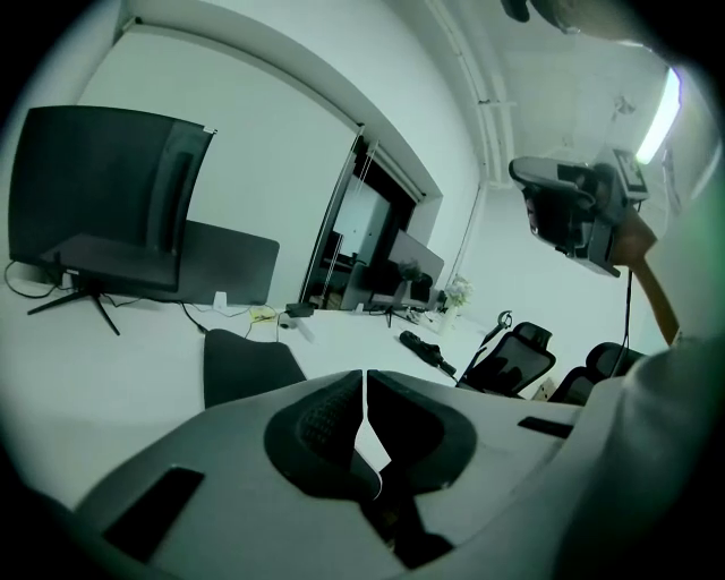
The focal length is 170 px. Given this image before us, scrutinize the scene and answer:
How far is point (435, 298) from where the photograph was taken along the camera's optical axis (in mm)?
1817

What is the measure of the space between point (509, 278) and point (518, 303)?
383 millimetres

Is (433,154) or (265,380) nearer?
(265,380)

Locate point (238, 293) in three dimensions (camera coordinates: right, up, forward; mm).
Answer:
(-424, -15, 516)

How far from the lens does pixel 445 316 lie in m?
1.08

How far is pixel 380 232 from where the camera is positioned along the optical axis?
140.6 cm

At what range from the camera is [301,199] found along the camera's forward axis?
2.472 ft

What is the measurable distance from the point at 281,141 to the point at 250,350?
830 millimetres

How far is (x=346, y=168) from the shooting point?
0.85 meters

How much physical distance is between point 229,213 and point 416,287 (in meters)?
1.06

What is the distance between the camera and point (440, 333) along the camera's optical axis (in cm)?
109.6

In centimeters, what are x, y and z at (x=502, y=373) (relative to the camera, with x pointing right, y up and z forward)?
(110.7, -66.0, 104.7)

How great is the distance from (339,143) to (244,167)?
503 millimetres

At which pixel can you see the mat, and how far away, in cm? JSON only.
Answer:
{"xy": [244, 363], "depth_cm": 32.3}

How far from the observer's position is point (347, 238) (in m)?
1.19

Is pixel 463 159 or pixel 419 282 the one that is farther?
pixel 463 159

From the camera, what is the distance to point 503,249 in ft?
6.86

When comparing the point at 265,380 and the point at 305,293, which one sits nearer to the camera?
the point at 265,380
